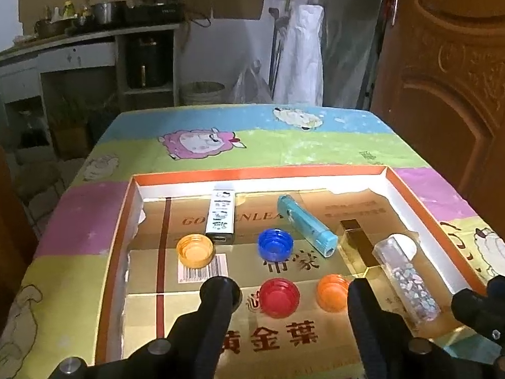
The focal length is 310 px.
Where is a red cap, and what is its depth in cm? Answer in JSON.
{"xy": [279, 296], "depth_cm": 22.5}
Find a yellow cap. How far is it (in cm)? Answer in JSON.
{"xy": [195, 250], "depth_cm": 24.9}
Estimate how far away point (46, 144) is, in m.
1.489
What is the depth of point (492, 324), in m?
0.120
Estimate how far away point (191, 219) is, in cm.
30.1
